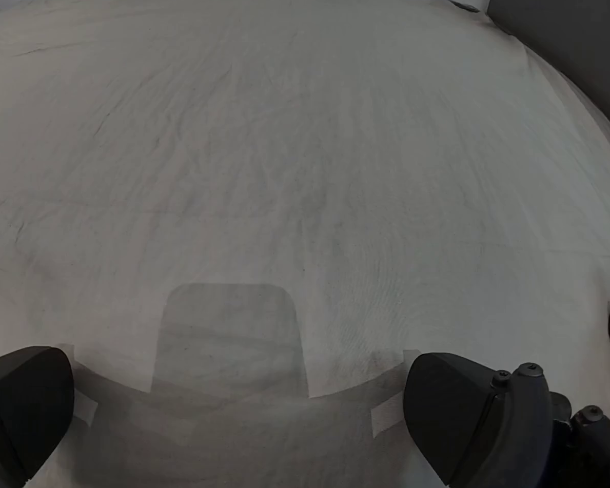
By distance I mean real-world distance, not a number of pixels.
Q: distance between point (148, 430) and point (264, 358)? 42mm.
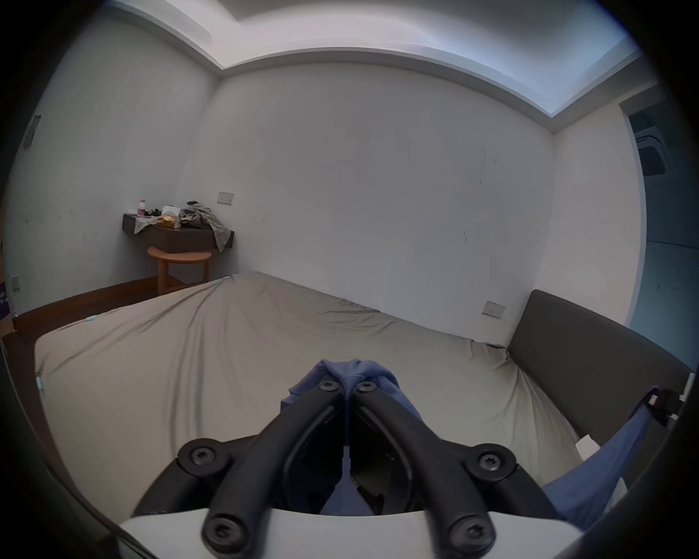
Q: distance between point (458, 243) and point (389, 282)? 513mm.
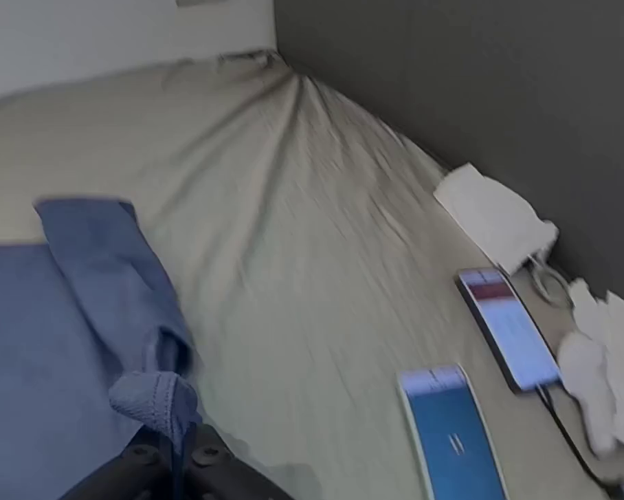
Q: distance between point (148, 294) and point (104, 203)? 198mm.
